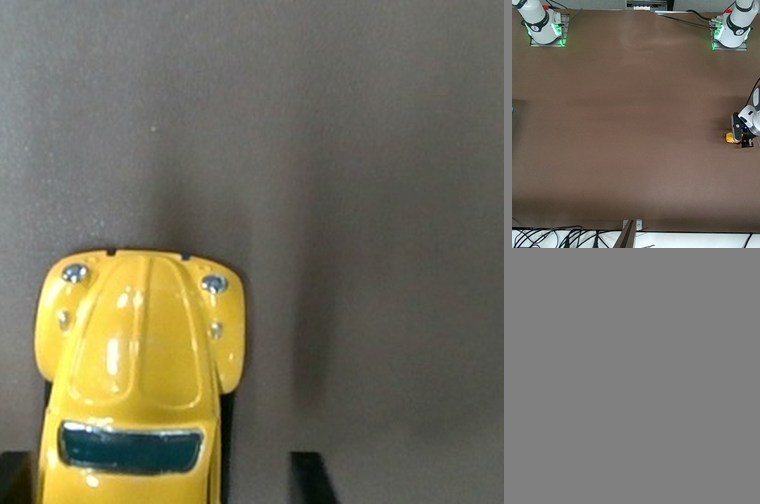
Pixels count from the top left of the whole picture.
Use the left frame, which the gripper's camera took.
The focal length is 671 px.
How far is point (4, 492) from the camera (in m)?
0.140
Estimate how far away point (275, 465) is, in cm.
17.0
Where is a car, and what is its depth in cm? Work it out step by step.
Position in the image: (136, 463)
Edge pixels: (42, 441), (226, 447)
Size in pixels = sqrt((226 - 42)**2 + (447 - 441)**2) = 184 px
Physical size ~ 3.9 cm
Depth = focal length * physical size / size in pixels = 671 * 3.9 / 184 = 14.2 cm
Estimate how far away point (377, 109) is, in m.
0.163
